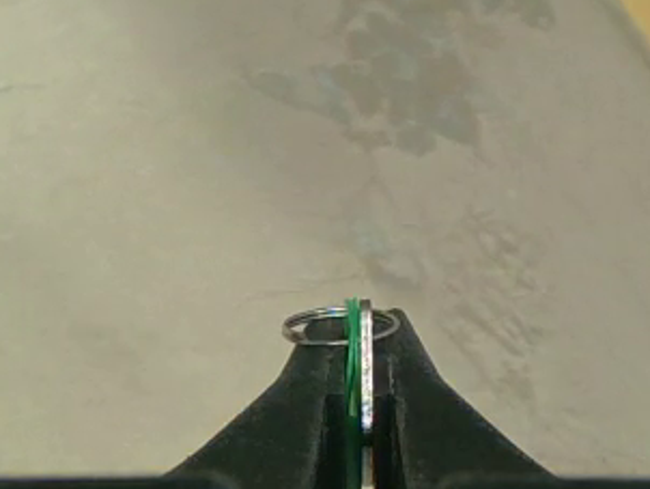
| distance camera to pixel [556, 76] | 44 cm |
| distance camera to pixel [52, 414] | 33 cm |
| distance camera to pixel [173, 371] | 35 cm |
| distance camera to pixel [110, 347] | 35 cm |
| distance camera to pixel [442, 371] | 39 cm |
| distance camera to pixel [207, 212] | 37 cm |
